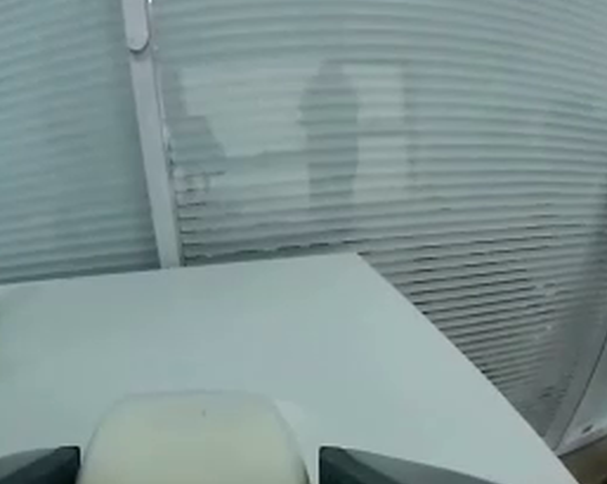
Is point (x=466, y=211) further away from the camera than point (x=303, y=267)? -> yep
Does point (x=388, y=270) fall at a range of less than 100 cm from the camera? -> yep
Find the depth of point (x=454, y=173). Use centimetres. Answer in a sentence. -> Seen from the camera, point (x=454, y=173) lies at a depth of 61.2 cm.
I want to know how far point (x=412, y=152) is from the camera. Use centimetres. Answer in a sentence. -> Point (x=412, y=152) has a depth from the camera of 58.3 cm.
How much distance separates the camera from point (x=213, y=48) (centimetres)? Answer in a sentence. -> The camera is separated from point (x=213, y=48) by 46.9 cm.
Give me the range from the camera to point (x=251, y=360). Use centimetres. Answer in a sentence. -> Measured from the camera, point (x=251, y=360) is 29.4 cm away.
